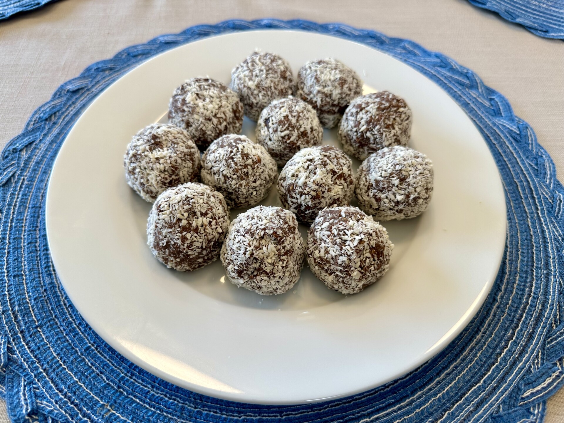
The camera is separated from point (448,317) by 28.0cm.
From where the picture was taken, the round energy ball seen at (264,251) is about 28.4cm away.
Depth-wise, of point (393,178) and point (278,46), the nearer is point (393,178).
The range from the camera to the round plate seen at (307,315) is 29.3cm.
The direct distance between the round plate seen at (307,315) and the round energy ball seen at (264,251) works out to 4.2cm.
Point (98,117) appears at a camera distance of 35.5cm.
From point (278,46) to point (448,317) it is 23.2cm.
